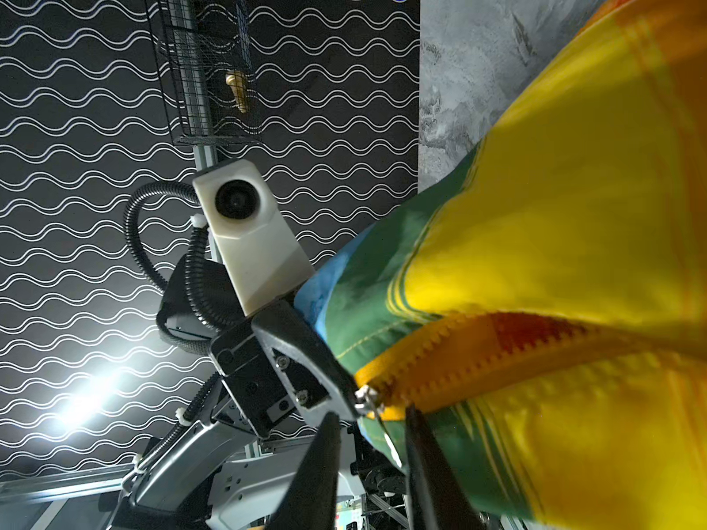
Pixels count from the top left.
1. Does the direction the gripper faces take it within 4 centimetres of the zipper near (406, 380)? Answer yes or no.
Yes.
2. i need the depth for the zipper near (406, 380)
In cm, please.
9.2
